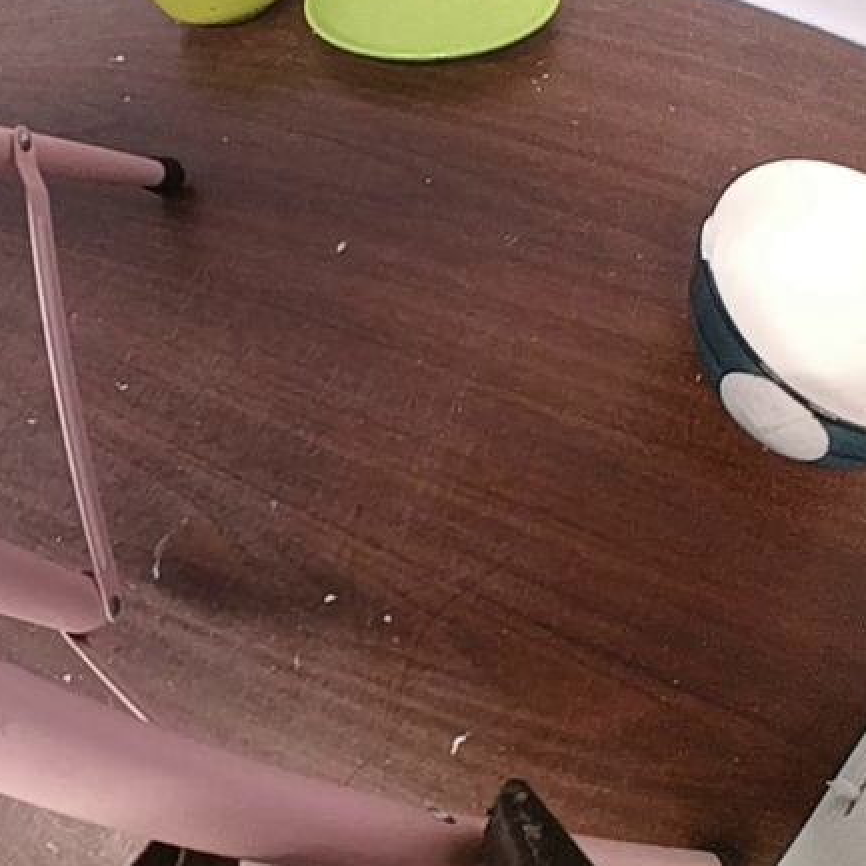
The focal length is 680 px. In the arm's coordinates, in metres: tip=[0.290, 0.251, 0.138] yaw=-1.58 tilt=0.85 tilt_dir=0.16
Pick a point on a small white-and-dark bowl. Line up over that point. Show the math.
Small white-and-dark bowl: at (829, 317)
Spot straight below the gripper: (358, 814)
Offset right in the image ≈ 0.170 m
Offset up in the image ≈ 0.147 m
Image right, in the arm's axes = (cos(yaw), sin(yaw)) = (cos(-1.58), sin(-1.58)) = (-0.009, -1.000)
Image up, in the arm's axes = (-sin(yaw), cos(yaw)) = (1.000, -0.009)
Move = offset right × image right + offset up × image up = 0.170 × (-0.009, -1.000) + 0.147 × (1.000, -0.009) = (0.145, -0.171) m
Goal = tip + move = (0.290, 0.251) + (0.145, -0.171) = (0.435, 0.080) m
Distance to move = √(0.145² + (-0.171)²) = 0.224 m
Lined up before moving (within 0.02 m)? 0.224 ≥ 0.02, so no
